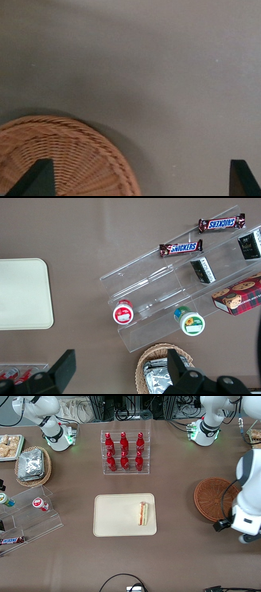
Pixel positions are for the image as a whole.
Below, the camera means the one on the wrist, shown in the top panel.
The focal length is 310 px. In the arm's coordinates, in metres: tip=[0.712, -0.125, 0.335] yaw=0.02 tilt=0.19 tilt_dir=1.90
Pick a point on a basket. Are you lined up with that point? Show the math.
Basket: at (69, 188)
Going straight down, the gripper lands at: (171, 101)
Offset right in the image ≈ -0.164 m
Offset up in the image ≈ -0.137 m
Image right, in the arm's axes = (cos(yaw), sin(yaw)) = (cos(0.02), sin(0.02)) = (1.000, 0.020)
Image up, in the arm's axes = (-sin(yaw), cos(yaw)) = (-0.020, 1.000)
Move = offset right × image right + offset up × image up = -0.164 × (1.000, 0.020) + (-0.137) × (-0.020, 1.000) = (-0.161, -0.140) m
Target = tip + move = (0.712, -0.125) + (-0.161, -0.140) = (0.551, -0.265) m
Distance to move = √((-0.161)² + (-0.140)²) = 0.213 m
Lined up (within 0.02 m)? 0.213 ≥ 0.02, so no
